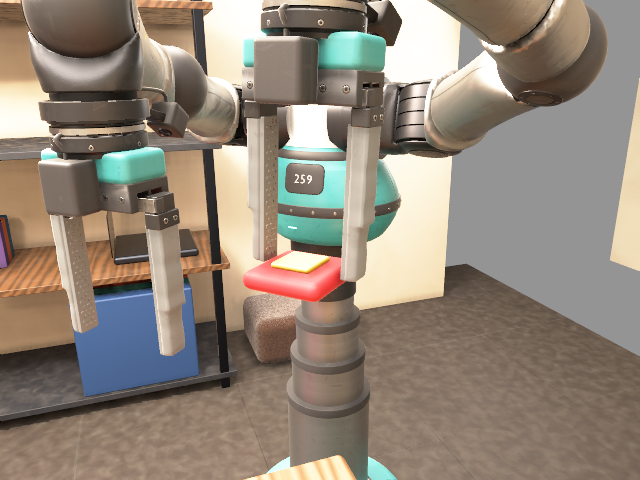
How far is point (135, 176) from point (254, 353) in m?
2.154

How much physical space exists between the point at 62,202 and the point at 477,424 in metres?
1.867

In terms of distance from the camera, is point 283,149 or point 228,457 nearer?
point 283,149

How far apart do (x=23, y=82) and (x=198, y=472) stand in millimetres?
1609

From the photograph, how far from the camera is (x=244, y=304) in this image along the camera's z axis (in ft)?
8.136

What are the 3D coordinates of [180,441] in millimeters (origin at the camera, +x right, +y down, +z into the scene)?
(-492, 711, 1829)

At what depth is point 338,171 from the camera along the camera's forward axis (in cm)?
78.0

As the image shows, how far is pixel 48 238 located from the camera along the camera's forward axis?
2.216 meters

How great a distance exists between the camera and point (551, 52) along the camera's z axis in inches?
15.43

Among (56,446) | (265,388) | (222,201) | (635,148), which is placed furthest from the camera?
(635,148)

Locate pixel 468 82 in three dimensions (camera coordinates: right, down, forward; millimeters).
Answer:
(156, -166, 546)

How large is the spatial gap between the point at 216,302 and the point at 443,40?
1693 mm

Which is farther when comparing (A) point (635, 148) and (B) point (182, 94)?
(A) point (635, 148)

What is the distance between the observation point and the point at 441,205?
2.841 metres

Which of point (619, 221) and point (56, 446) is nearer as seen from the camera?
point (56, 446)

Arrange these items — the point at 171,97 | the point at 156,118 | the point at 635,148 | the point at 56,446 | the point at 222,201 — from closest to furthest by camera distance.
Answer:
the point at 156,118, the point at 171,97, the point at 56,446, the point at 222,201, the point at 635,148

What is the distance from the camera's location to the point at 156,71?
479mm

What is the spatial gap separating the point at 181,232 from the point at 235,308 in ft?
1.720

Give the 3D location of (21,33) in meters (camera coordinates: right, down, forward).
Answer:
(-1.142, -0.790, 1.984)

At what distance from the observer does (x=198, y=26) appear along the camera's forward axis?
172.9 centimetres

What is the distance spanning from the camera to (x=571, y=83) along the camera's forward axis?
431 mm

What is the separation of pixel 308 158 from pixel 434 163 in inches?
81.95

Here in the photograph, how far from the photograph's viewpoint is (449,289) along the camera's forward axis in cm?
311.2
